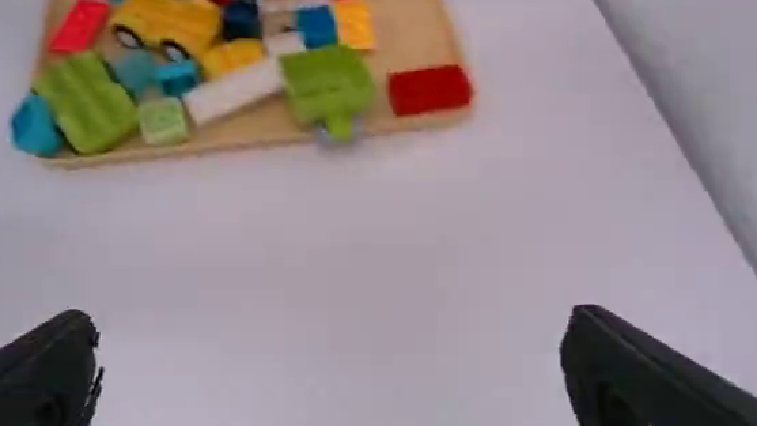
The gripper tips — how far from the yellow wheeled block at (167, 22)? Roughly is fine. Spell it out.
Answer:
Forty-four centimetres
